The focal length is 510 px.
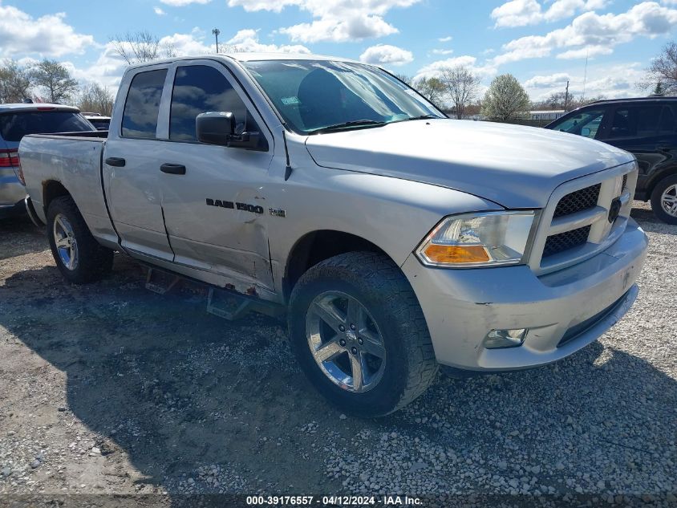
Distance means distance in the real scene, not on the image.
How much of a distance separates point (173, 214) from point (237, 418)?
1517 mm

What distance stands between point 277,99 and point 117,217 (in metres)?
1.95

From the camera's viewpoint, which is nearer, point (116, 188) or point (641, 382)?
point (641, 382)

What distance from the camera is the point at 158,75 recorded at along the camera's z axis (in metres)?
3.97

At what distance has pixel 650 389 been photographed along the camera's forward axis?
120 inches

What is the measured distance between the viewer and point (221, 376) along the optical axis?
3.41m

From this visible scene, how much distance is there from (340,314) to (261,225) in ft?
2.37

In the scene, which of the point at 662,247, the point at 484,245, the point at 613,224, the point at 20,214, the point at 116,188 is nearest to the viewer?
the point at 484,245

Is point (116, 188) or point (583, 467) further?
point (116, 188)

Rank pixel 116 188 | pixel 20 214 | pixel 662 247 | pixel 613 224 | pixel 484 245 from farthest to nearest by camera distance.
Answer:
pixel 20 214 → pixel 662 247 → pixel 116 188 → pixel 613 224 → pixel 484 245

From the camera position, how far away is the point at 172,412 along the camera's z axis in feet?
9.99

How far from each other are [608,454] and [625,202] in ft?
4.92

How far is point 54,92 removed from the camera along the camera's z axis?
2059 inches

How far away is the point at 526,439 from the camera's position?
2.68 metres

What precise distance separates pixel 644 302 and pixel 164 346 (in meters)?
3.97

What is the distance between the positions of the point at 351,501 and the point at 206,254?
1945 millimetres

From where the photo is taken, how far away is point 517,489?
2344mm

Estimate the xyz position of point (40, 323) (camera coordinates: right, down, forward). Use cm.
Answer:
(-255, 60, 438)

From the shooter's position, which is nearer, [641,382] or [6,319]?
[641,382]

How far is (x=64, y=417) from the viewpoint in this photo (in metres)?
3.04

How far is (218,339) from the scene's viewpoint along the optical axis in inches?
154

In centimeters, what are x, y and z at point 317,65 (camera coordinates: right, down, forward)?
(-15, -133, 362)

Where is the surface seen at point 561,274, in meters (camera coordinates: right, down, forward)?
(1.06, 0.10, 2.45)
